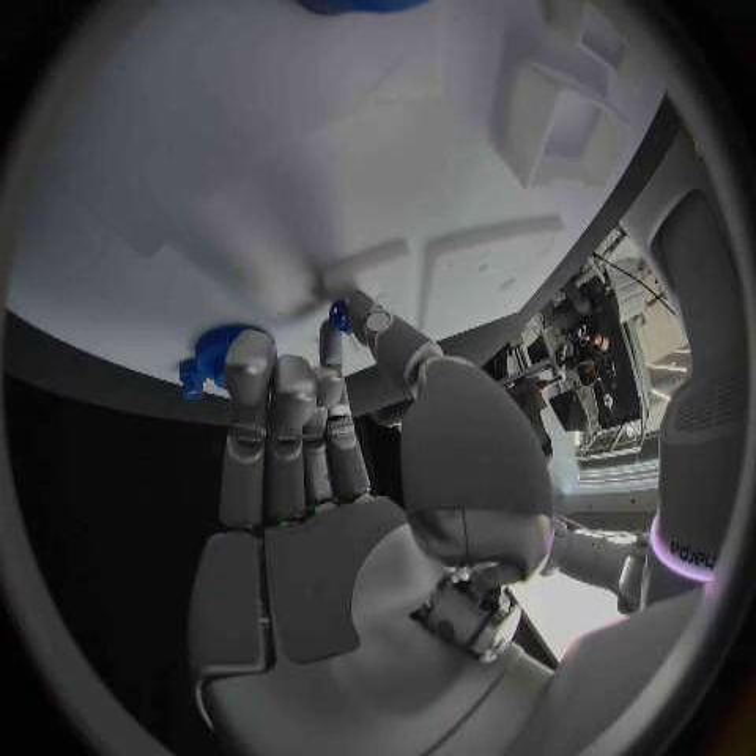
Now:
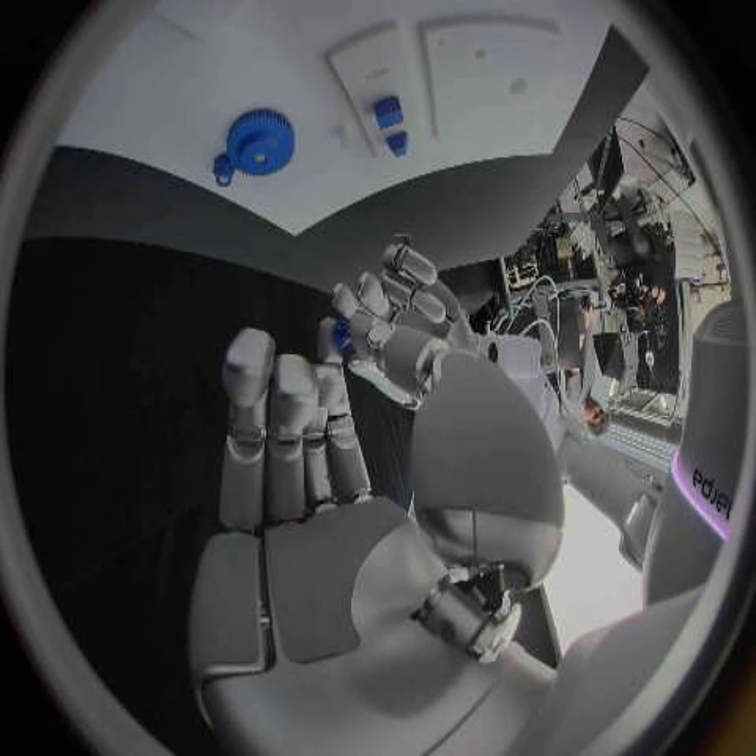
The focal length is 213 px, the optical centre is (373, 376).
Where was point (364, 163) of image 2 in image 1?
[346, 357]
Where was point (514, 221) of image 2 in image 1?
[478, 355]
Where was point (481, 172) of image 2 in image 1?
[455, 337]
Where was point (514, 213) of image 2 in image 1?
[479, 351]
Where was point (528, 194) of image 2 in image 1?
[494, 336]
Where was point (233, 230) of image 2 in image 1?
[203, 404]
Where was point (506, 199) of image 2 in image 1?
[474, 345]
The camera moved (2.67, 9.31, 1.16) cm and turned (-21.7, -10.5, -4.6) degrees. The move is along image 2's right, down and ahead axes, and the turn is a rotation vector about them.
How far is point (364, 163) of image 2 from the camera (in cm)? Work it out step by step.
Same point in image 1: (346, 357)
Lens distortion: small
Without the rotation = (346, 357) rotated by (21.7, 10.5, 4.6) degrees = (390, 268)
Shift in y = 268 - 163 = 105 px
Pixels from centre = 268 - 376 = -108 px
Depth = (focal length * move down - pixels from centre * move ahead) / shift = (213 * 9.31 - (-108) * 1.16) / 105 = (1983.03 - (-125.28)) / 105 = 2108.31 / 105 = 20.1 cm
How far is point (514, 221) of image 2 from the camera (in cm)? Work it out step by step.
Same point in image 1: (478, 355)
Lens distortion: too large to triangulate
Depth by eye: about 35.2 cm
